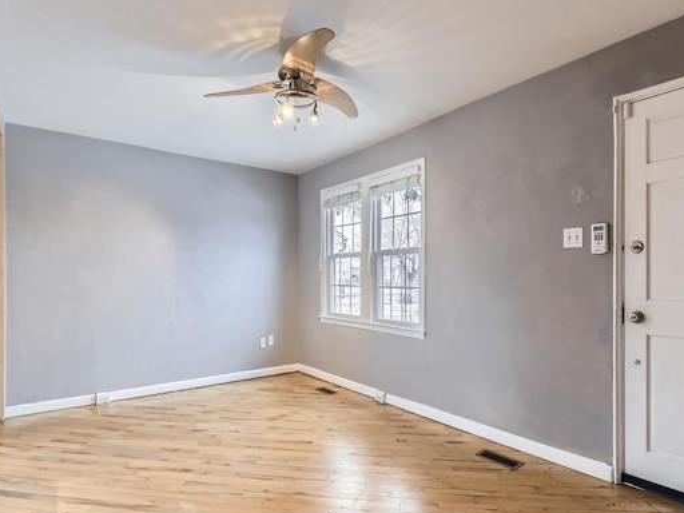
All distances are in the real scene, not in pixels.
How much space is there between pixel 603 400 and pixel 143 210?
4.11 meters

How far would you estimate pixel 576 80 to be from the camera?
2.48 meters

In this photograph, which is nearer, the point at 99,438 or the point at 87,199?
the point at 99,438

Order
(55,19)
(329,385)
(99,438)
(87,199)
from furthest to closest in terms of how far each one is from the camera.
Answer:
(329,385) → (87,199) → (99,438) → (55,19)

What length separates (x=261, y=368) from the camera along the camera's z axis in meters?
4.67

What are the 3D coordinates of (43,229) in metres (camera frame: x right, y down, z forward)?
(-2.65, -0.24, 3.49)

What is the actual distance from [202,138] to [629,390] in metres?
3.80

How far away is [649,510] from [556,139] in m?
2.11

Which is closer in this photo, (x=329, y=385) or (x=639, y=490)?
(x=639, y=490)

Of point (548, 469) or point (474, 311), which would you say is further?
point (474, 311)

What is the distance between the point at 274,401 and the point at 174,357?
4.01 ft

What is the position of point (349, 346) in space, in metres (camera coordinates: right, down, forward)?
(0.08, 0.97, 4.22)

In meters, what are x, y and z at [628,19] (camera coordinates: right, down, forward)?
(1.46, -1.20, 2.10)

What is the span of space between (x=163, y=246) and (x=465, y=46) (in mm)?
3284

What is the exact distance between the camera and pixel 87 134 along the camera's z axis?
3663 mm

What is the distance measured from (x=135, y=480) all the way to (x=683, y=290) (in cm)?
317

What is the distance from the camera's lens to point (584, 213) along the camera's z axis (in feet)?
7.95

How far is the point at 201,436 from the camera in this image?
114 inches

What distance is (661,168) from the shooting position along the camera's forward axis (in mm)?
2159

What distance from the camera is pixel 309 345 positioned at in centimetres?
481

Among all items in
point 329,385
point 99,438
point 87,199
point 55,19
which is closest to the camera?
point 55,19

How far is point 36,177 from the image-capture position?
348 centimetres

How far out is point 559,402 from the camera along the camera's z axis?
2.48 m
